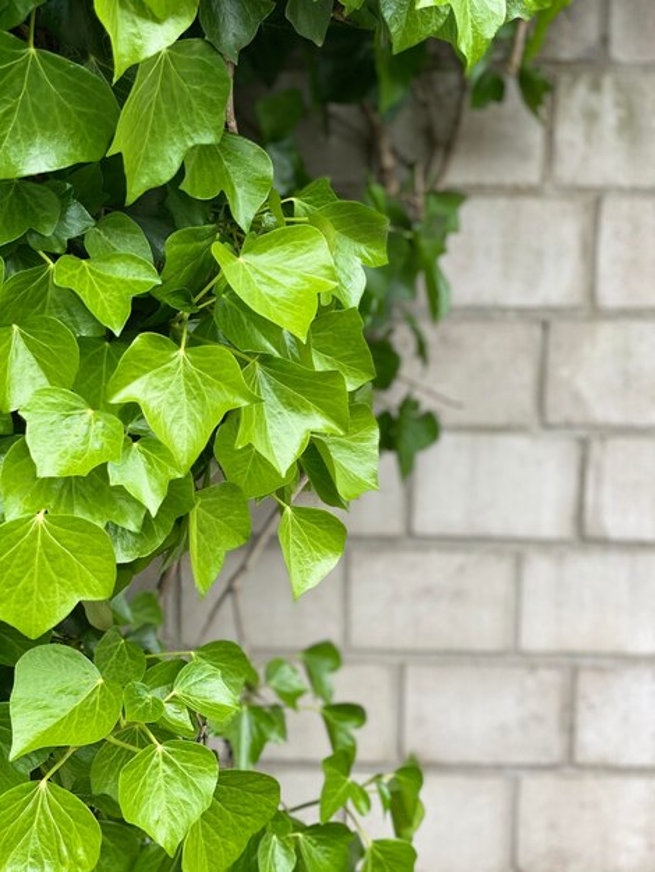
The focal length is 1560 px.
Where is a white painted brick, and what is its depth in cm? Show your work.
Location: (484, 715)
Edges: (404, 711), (562, 718)
Size in pixels = √((562 - 404)² + (718 - 711)²) = 158 px
True size ≈ 19.7 cm
Depth = focal length · true size / size in pixels = 1560 · 19.7 / 158 = 194.5 cm
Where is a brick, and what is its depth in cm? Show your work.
Location: (271, 608)
Edges: (183, 609), (342, 608)
Size in pixels = √((342 - 183)² + (609 - 608)²) = 159 px
True size ≈ 19.6 cm
Depth = focal length · true size / size in pixels = 1560 · 19.6 / 159 = 192.3 cm
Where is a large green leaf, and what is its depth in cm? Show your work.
Location: (170, 113)
Edges: (127, 199), (209, 45)
Size in pixels = √((209 - 127)² + (199 - 45)²) = 174 px
True size ≈ 13.4 cm
Depth = focal length · true size / size in pixels = 1560 · 13.4 / 174 = 120.1 cm
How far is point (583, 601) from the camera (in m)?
1.929
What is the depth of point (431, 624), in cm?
193.3
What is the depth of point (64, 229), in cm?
124.4
